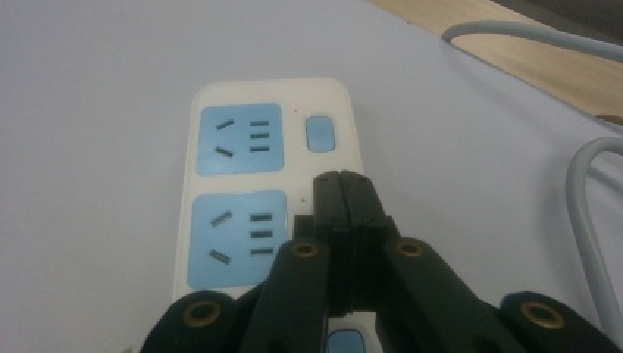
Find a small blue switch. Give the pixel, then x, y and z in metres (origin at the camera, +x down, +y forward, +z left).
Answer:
[318,133], at (-0.018, 0.135, -0.003)

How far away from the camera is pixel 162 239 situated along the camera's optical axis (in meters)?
0.142

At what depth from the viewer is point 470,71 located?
7.67 inches

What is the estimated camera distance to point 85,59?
191 millimetres

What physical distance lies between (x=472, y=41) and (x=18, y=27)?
0.295 m

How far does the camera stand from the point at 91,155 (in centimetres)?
16.1

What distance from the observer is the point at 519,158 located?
166 mm

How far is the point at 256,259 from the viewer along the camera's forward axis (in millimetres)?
110

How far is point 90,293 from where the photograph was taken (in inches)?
5.14

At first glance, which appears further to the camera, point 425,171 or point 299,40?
point 299,40

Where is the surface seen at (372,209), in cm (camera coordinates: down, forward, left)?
(0.9, 8.2, -1.6)

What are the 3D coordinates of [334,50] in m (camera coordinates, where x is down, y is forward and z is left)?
(-0.079, 0.200, -0.015)

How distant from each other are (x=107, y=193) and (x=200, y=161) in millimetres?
60

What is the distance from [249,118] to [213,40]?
95 mm

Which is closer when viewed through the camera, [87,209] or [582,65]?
[87,209]

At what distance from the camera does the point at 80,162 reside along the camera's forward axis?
0.159 metres

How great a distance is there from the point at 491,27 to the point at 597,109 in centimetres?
8.9
